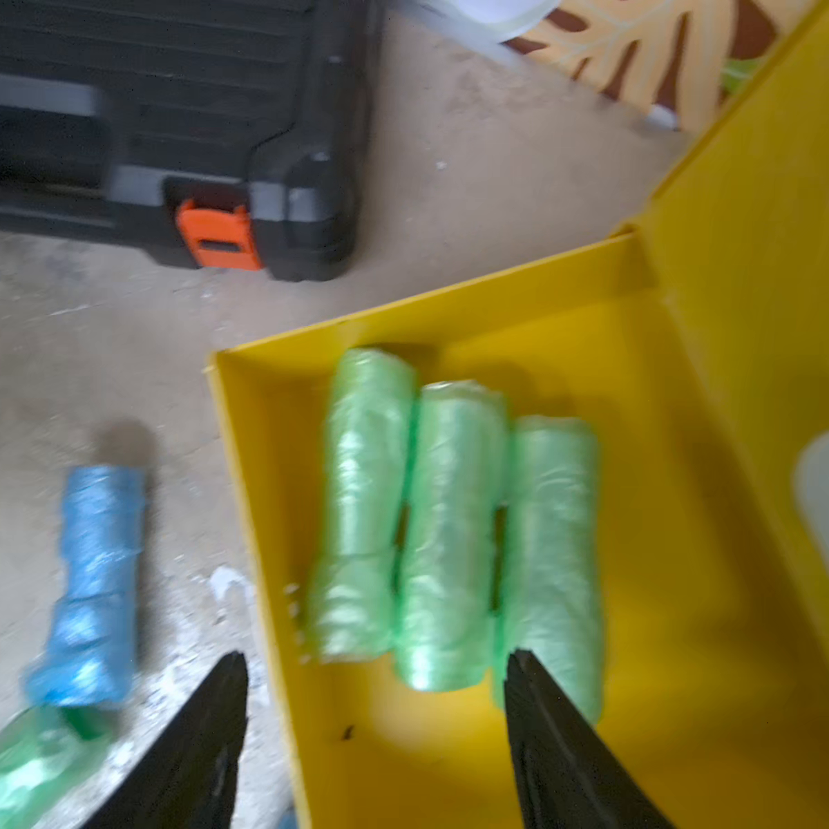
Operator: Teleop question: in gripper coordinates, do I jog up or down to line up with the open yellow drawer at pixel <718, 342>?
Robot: It's up.
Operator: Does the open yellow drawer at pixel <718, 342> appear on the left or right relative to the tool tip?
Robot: Going by the photo, right.
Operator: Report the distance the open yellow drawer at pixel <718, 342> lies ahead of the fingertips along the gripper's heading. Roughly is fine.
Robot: Still 7 cm.
